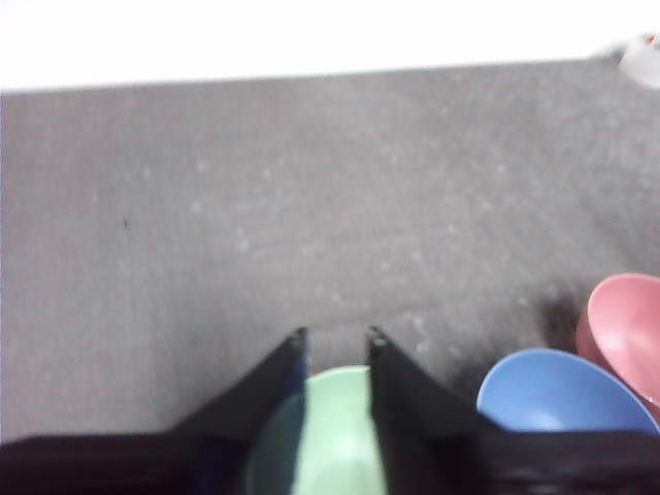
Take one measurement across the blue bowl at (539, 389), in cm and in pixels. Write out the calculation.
Physical size ~ 12.2 cm
Edges: (481, 389), (631, 391)
Size in the image = sqrt((631 - 481)**2 + (391 - 389)**2) = 150 px
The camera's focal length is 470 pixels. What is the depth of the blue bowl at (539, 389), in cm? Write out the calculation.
Distance from the camera = focal length * physical size / size in the image = 470 * 12.2 / 150 = 38.2 cm
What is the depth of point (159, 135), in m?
0.643
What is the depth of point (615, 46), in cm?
98.4
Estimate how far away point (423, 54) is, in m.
0.839
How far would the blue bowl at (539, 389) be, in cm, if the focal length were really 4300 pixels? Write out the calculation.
Distance from the camera = focal length * physical size / size in the image = 4300 * 12.2 / 150 = 349.7 cm
